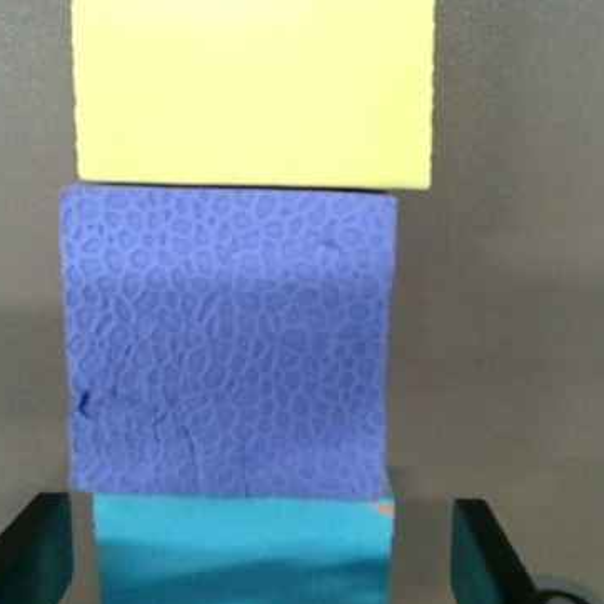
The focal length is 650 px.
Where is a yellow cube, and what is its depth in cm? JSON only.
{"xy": [252, 12], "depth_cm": 11.5}
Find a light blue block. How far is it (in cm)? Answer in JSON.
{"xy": [222, 588], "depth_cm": 13.1}
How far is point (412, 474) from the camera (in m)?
0.18
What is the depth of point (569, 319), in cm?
17.6
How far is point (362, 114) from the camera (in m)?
0.12
